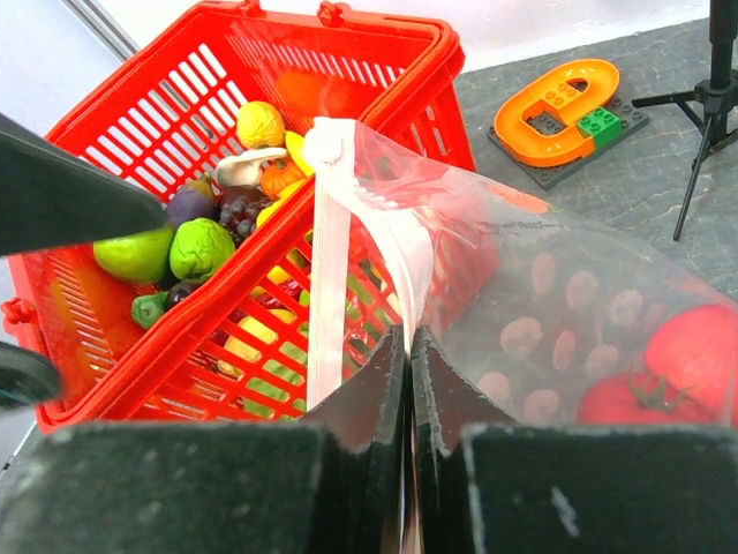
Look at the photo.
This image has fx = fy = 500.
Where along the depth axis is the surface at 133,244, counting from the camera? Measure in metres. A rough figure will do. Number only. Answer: 0.52
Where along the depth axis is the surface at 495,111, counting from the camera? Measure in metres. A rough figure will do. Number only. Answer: 0.61
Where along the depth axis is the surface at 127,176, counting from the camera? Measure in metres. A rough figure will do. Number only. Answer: 0.61
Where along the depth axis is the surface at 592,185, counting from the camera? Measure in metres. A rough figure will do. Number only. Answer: 0.48
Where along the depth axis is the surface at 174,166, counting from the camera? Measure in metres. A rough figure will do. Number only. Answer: 0.65
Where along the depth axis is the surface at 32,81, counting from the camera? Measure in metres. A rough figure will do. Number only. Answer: 0.80
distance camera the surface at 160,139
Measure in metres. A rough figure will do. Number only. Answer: 0.62
